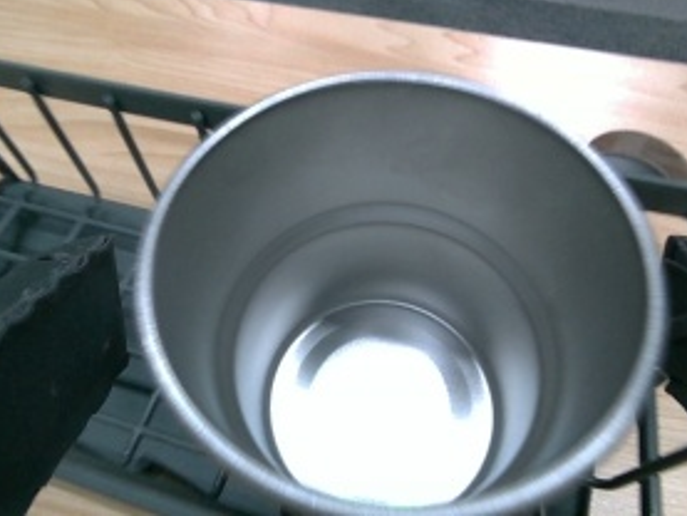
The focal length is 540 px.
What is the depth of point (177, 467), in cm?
16.8
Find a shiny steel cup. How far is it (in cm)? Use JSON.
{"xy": [400, 296], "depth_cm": 12.5}
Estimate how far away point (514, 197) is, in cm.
10.3
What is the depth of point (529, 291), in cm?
10.6
